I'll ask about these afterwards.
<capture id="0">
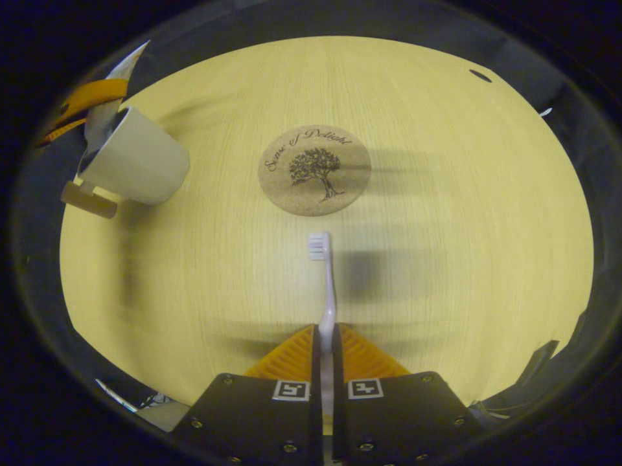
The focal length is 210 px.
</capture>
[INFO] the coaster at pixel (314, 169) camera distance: 17.0 centimetres.
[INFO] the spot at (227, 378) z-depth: 6.5 centimetres.
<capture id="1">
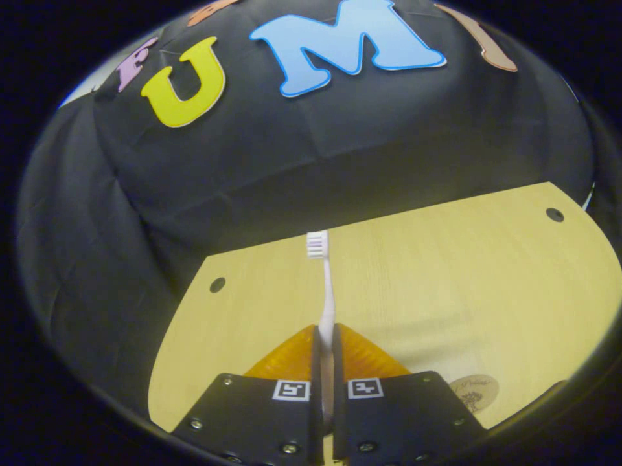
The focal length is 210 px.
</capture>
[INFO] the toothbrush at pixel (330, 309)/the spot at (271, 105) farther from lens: The spot at (271, 105).
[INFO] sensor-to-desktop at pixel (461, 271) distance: 29.0 centimetres.
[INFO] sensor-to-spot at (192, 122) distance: 40.2 centimetres.
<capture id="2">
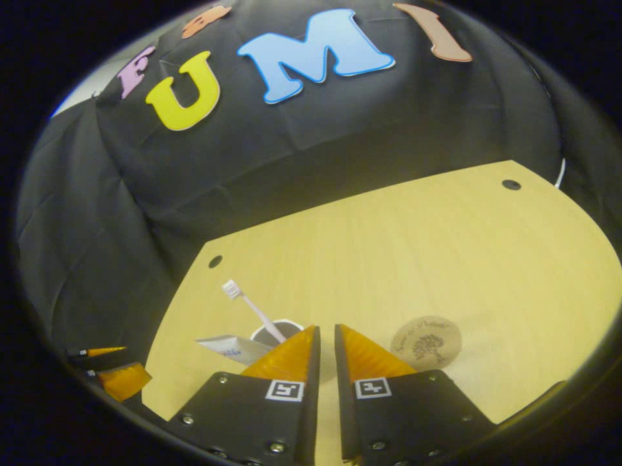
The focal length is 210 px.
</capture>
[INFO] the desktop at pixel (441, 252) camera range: 32.0 centimetres.
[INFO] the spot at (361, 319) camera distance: 28.4 centimetres.
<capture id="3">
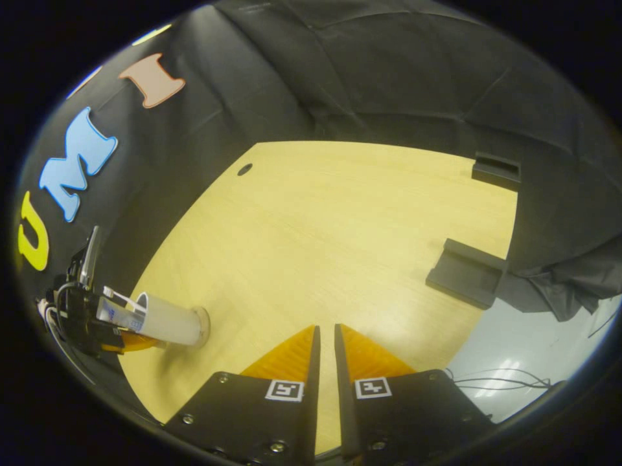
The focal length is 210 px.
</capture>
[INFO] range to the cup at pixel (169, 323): 22.5 centimetres.
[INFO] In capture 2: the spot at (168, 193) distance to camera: 67.5 centimetres.
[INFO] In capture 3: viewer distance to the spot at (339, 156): 40.9 centimetres.
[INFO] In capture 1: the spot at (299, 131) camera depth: 40.0 centimetres.
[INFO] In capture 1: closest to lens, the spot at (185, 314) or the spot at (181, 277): The spot at (185, 314).
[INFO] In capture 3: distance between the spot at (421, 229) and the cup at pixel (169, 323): 38.2 centimetres.
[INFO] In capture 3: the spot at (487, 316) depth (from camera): 13.2 centimetres.
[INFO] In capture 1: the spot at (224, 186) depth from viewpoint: 52.9 centimetres.
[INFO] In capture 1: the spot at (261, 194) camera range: 52.9 centimetres.
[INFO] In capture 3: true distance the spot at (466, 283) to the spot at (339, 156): 36.2 centimetres.
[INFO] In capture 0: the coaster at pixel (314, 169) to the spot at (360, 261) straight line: 9.4 centimetres.
